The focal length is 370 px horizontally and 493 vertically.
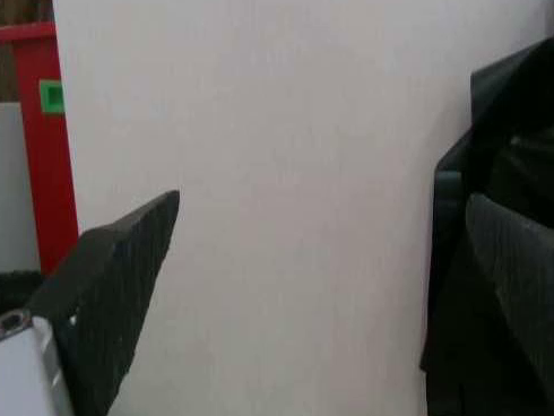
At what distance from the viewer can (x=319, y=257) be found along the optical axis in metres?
0.454

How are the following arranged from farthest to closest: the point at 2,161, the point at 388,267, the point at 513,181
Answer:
the point at 2,161
the point at 388,267
the point at 513,181

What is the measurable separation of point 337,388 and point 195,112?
0.325 metres

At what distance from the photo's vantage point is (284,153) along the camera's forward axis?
0.433 m

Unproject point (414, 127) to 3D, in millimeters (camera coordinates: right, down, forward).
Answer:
(159, -69, 413)

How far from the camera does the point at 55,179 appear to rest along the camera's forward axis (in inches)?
24.03

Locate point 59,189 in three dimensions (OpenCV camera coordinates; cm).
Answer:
(-35.6, -2.3, 61.2)

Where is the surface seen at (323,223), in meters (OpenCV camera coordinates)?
(0.059, 0.014, 0.444)

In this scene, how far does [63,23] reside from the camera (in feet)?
1.405

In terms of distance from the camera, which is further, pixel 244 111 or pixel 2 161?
pixel 2 161

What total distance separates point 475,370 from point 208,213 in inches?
13.61

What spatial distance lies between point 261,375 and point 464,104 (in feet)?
1.176

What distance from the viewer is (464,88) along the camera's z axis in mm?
401

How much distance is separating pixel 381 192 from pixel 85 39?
37.1 cm

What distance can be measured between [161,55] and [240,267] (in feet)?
0.691

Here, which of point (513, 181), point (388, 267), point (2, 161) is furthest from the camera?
point (2, 161)

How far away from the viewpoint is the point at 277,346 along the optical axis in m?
0.483

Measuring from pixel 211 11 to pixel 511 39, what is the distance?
1.084 ft

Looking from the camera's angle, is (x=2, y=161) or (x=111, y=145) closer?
(x=111, y=145)

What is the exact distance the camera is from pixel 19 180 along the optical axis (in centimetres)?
66.9

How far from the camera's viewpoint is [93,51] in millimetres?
430

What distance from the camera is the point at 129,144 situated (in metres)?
0.447
